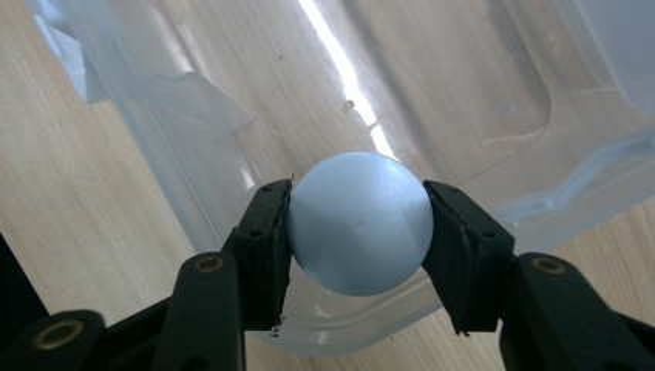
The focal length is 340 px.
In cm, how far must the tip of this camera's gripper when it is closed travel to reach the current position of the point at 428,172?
10.1

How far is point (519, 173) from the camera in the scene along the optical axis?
0.652 feet

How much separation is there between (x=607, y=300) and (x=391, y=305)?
0.430ft

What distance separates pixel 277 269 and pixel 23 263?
21.4 cm

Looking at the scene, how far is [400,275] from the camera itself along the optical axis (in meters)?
0.085

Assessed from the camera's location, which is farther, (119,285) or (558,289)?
(119,285)

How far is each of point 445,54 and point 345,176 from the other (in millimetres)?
146

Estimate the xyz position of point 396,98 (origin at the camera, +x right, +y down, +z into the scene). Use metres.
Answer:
(0.041, -0.051, 0.196)

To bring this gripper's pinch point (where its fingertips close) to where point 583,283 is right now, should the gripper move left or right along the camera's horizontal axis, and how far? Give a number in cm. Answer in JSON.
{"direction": "right", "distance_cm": 3.9}

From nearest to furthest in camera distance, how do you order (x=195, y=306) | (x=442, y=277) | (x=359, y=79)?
(x=195, y=306) < (x=442, y=277) < (x=359, y=79)

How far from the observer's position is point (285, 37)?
0.195 meters

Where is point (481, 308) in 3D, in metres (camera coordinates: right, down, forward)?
(0.034, 0.027, 0.073)

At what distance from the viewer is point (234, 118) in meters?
0.197

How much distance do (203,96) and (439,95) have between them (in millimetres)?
138

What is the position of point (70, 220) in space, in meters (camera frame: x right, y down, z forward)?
(-0.154, 0.021, 0.200)

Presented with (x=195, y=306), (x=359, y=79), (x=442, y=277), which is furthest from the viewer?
(x=359, y=79)

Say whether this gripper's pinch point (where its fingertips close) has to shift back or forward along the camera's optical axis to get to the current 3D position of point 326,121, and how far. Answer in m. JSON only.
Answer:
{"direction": "forward", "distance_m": 0.084}

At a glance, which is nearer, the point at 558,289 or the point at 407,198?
the point at 558,289

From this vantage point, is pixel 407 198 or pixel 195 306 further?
pixel 407 198

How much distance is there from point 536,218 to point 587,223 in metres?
0.031

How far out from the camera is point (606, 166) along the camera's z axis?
199 millimetres

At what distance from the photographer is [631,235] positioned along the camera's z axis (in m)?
0.200

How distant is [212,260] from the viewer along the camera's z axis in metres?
0.070

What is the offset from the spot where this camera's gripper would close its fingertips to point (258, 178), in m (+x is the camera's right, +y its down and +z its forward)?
(-0.049, -0.010, 0.086)

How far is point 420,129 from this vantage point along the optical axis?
7.77 inches

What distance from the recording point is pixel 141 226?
0.656 feet

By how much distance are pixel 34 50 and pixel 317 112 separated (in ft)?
0.556
